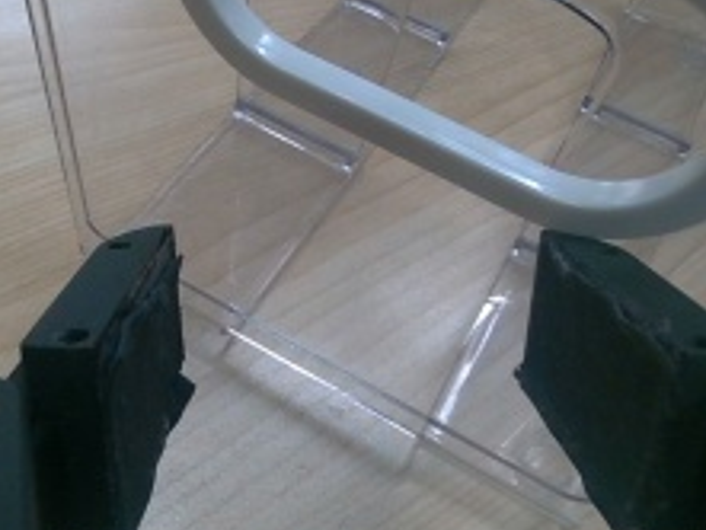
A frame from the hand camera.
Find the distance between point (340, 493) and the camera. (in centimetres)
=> 16.6
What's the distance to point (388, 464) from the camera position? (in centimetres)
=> 17.3
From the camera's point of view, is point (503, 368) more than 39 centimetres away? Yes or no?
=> No.
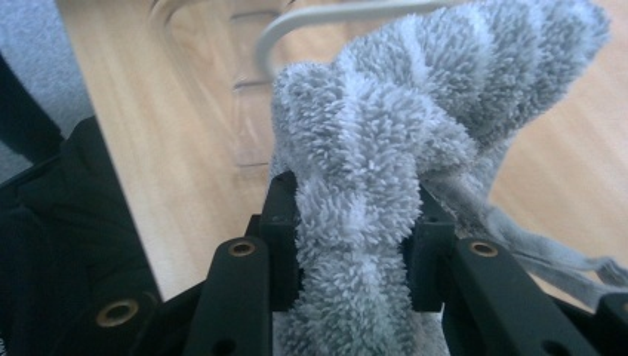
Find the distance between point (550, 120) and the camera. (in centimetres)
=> 24.0
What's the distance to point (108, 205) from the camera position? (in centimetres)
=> 30.7
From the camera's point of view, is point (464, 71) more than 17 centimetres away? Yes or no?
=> No.
